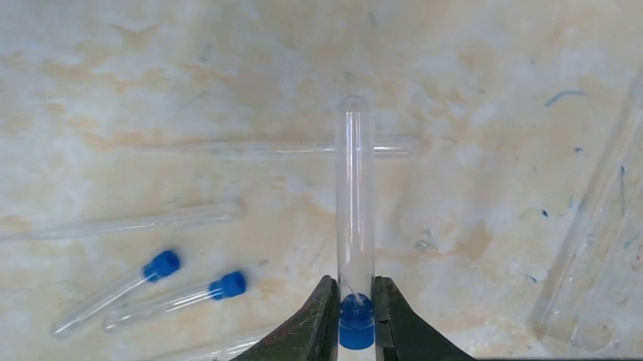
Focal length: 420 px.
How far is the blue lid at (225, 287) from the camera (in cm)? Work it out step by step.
Physical size ≈ 1.9 cm
Edges: (211, 293), (245, 280)
Size in the image = √((245 − 211)² + (293 − 280)²) = 36 px
Distance from the camera = focal length × physical size / size in the image = 420 × 1.9 / 36 = 22.2 cm
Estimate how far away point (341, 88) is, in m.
0.220
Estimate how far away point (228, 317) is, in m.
0.233
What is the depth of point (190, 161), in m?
0.230
